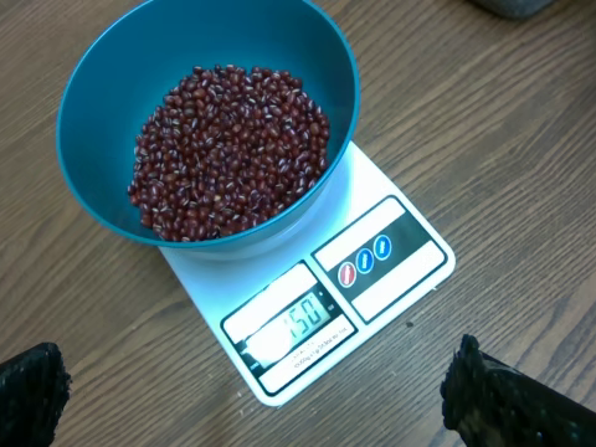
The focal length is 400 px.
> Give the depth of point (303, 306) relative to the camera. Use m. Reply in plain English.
The estimated depth of point (303, 306) from the camera is 0.255 meters.
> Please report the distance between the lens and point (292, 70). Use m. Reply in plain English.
From where the picture was taken, point (292, 70) is about 0.270 meters away.
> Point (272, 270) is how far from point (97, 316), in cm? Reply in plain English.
Point (272, 270) lies at a distance from point (97, 316) of about 13.6 centimeters.
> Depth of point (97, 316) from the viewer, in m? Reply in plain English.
Relative to the camera, point (97, 316) sits at a depth of 0.280 meters.
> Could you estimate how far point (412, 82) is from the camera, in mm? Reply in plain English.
Point (412, 82) is at a depth of 326 millimeters.
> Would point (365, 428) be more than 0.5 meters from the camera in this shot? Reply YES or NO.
NO.
